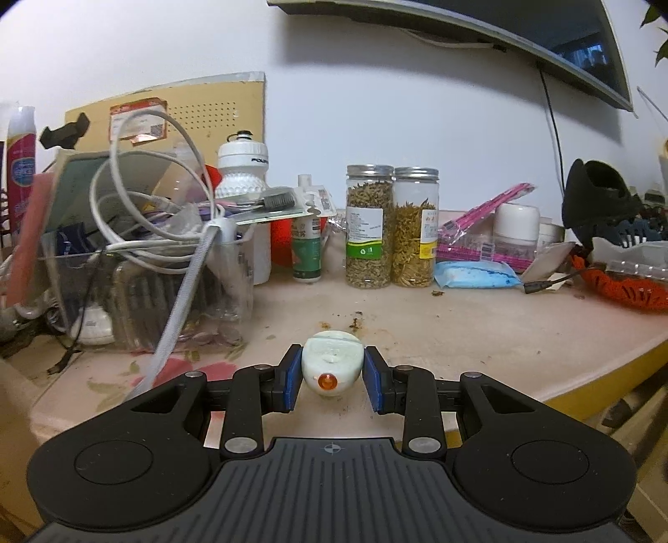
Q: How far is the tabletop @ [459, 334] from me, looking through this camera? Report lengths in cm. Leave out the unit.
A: 24.8
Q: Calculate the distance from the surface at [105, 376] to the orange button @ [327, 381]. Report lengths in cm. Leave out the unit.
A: 16.9
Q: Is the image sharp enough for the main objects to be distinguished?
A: Yes, the main objects are reasonably clear, although some fine details and small text are soft.
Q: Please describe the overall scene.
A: A black gripper faces a cluttered, light-coloured tabletop set against a white wall, with a small white object with an orange button between its jaws. Behind it are two glass jars of dried contents, a clear bin with a coiled white cable, bottles and assorted household items. Part of a dark screen is mounted on the wall above.
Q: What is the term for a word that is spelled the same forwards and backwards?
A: A palindrome
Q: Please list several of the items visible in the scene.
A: Glass jars, white cable, clear bin, blue packet, bottles
